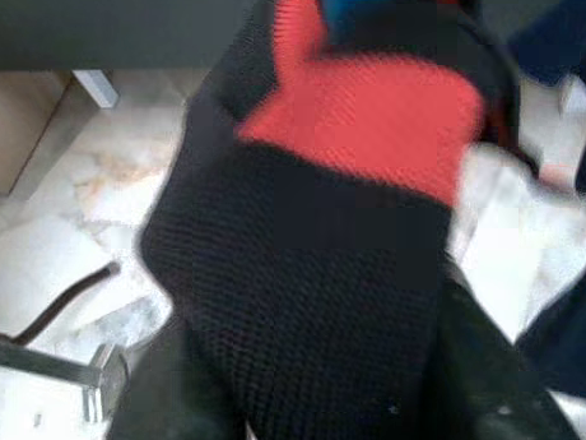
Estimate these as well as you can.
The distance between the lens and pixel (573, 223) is 838 millimeters.
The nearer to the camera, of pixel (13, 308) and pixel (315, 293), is pixel (315, 293).
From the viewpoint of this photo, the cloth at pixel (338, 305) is 57 millimeters away.
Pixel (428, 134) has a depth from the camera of 66 millimeters.
